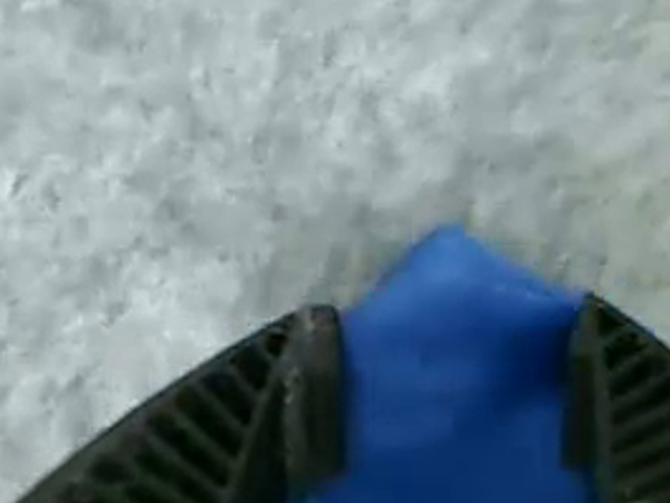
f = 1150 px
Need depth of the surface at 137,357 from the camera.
About 0.143m

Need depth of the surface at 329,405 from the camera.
About 0.125m

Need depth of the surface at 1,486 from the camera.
About 0.147m

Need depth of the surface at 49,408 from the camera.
About 0.144m

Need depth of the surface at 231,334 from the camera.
About 0.144m

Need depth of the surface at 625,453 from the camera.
About 0.105m

